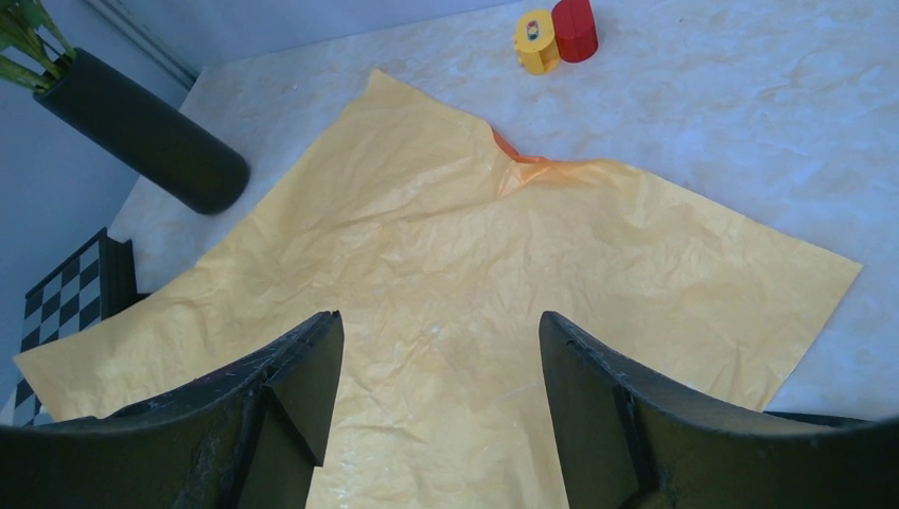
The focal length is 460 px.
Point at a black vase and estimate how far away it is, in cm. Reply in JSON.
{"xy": [104, 105], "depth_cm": 47.3}
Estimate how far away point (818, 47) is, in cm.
36.8
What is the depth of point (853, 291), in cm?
28.7
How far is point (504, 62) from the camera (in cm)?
51.3
